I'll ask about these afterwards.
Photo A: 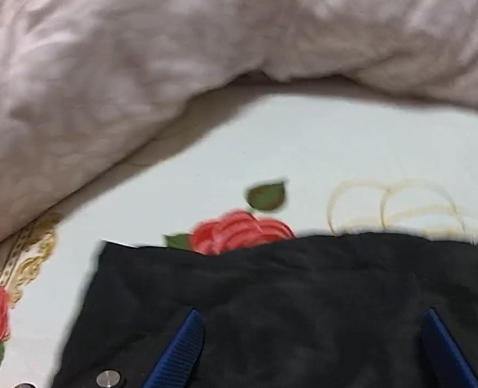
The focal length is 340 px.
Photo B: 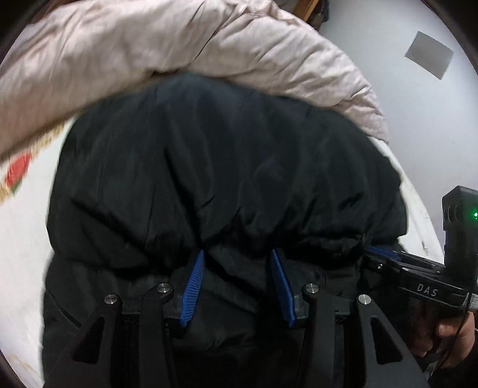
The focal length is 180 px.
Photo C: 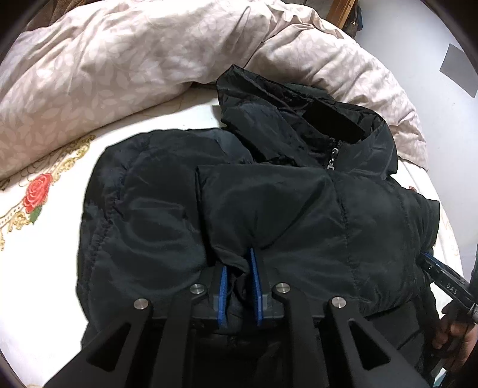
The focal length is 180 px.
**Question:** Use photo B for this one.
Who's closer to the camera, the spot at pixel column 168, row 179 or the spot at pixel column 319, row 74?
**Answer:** Between the spot at pixel column 168, row 179 and the spot at pixel column 319, row 74, the one that comes first in depth is the spot at pixel column 168, row 179.

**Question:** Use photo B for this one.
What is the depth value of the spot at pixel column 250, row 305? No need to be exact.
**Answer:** The spot at pixel column 250, row 305 is at a depth of 11 cm.

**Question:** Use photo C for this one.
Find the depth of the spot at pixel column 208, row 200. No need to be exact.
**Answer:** The spot at pixel column 208, row 200 appears at a camera distance of 11 cm.

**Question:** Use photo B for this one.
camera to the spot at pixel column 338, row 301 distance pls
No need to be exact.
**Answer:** The depth of the spot at pixel column 338, row 301 is 7 cm.

